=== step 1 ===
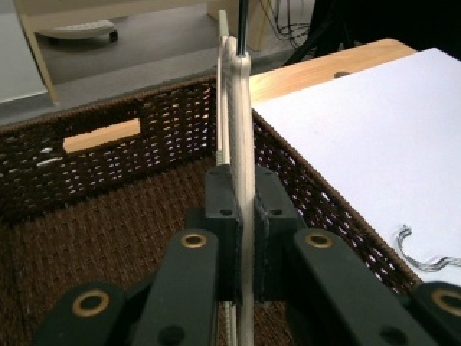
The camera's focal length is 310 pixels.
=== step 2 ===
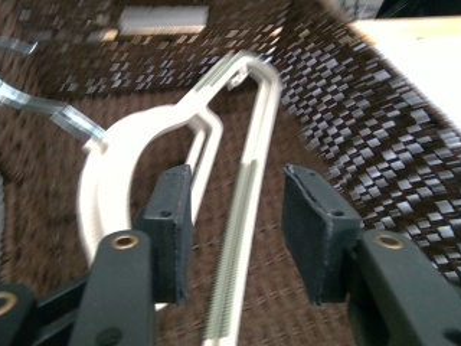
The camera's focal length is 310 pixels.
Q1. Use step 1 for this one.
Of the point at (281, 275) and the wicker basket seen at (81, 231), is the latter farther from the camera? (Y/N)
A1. Y.

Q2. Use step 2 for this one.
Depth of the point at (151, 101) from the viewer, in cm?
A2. 32.5

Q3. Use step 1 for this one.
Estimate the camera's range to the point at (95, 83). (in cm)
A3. 146.9

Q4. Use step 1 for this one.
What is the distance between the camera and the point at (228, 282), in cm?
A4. 8.3

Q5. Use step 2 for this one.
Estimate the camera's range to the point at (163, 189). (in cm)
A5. 8.9

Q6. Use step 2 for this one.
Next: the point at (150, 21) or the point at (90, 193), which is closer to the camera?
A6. point at (90, 193)

